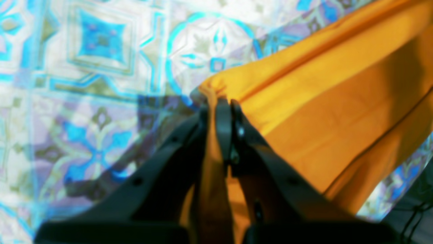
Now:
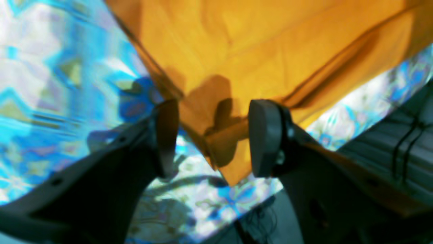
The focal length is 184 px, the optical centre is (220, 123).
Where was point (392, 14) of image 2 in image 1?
[375, 141]
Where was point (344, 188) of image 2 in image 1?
on the gripper
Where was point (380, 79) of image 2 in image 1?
[378, 188]
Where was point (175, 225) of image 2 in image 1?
out of view
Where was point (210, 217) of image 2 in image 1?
out of view
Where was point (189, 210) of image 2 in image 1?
out of view
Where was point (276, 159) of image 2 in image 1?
on the gripper
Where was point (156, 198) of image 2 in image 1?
out of view
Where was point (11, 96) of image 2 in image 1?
out of view
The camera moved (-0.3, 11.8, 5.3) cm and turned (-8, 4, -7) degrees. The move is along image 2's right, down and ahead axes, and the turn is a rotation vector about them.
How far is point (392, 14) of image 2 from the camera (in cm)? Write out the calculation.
Match in image 1: (375, 141)
Lens distortion: too large to triangulate
Depth: about 17.5 cm
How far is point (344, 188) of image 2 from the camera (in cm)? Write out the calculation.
Match in image 1: it moves with the camera, so can't triangulate
Depth: about 5.8 cm
